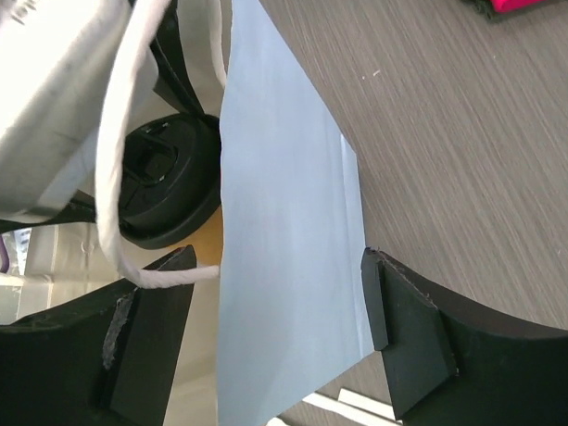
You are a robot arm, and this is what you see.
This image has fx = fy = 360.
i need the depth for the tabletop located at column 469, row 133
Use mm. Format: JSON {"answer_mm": 429}
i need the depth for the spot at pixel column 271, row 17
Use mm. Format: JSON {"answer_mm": 495}
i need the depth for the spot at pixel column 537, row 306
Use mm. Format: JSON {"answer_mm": 379}
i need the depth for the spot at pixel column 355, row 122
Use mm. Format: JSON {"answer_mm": 447}
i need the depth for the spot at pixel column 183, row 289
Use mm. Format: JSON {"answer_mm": 134}
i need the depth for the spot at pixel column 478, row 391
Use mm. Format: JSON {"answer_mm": 64}
